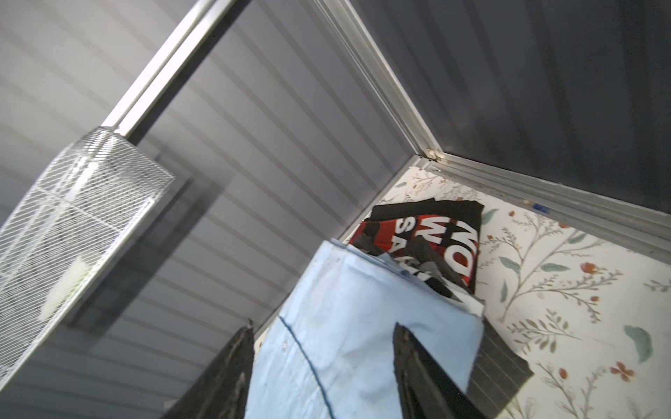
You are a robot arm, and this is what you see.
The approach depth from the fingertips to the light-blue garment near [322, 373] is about 8 cm.
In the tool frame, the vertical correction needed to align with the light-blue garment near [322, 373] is 15 cm down.
